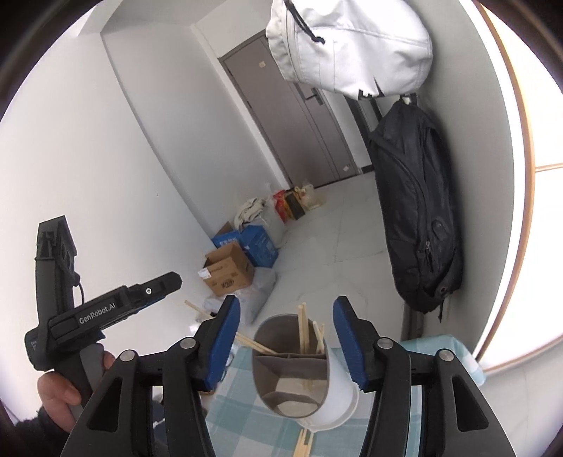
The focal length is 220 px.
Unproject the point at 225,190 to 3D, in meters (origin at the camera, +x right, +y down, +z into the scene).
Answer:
(-0.510, -0.444, 1.682)

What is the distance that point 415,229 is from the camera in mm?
314

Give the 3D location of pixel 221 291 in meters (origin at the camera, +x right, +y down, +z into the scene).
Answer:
(-0.398, 0.281, 1.240)

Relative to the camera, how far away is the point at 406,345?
0.295m

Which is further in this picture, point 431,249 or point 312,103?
point 312,103

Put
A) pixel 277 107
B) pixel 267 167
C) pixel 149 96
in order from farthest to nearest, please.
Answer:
pixel 267 167 > pixel 277 107 > pixel 149 96

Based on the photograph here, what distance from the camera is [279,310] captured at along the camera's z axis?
44.56 inches

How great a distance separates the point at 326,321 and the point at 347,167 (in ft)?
6.126

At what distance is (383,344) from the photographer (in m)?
0.075

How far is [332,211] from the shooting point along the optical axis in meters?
1.810

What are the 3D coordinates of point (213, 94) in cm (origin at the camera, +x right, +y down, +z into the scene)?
(-75.6, -150.9, 170.3)

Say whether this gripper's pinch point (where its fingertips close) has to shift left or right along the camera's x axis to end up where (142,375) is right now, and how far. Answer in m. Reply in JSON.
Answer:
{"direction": "left", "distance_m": 0.059}

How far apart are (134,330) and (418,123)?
1263 mm

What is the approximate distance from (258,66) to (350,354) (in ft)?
8.569

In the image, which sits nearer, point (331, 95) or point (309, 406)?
point (309, 406)

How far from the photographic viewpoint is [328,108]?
1900mm

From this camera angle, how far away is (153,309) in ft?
3.051

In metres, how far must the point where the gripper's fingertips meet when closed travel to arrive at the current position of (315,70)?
0.291

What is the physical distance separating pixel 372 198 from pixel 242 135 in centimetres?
145.5

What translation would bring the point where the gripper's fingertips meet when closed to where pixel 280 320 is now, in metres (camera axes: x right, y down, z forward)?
(-0.011, 0.058, 0.128)

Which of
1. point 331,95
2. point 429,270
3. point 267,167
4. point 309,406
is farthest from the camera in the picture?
point 267,167

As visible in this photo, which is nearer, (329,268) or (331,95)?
(329,268)

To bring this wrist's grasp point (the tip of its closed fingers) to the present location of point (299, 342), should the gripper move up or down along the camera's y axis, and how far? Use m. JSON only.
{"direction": "down", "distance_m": 0.089}

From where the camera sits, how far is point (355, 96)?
0.257 meters

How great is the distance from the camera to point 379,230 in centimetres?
128.6

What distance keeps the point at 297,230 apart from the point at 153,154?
1.257 metres

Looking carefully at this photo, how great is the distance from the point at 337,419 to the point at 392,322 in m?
0.637
